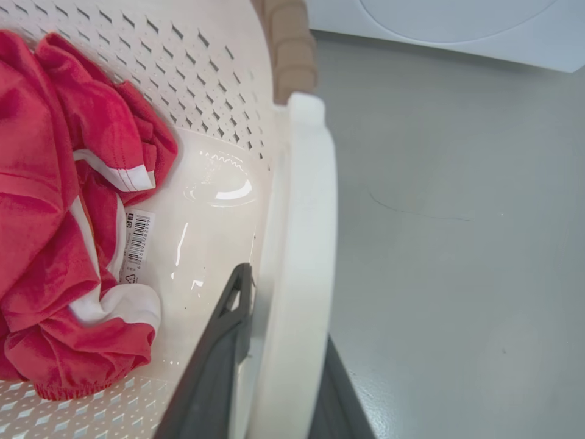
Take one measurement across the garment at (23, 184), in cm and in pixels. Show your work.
True size ~ 17.7 cm
Edge pixels: (23, 43), (23, 378)
Size in pixels = 378 - 43 = 335 px
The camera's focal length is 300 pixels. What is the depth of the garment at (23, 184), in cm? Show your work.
Distance from the camera = focal length * true size / size in pixels = 300 * 17.7 / 335 = 15.9 cm
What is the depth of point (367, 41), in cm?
20.4
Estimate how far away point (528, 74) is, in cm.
18.7
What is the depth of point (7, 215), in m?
0.145
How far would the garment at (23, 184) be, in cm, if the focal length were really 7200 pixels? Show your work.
Distance from the camera = focal length * true size / size in pixels = 7200 * 17.7 / 335 = 380.4 cm
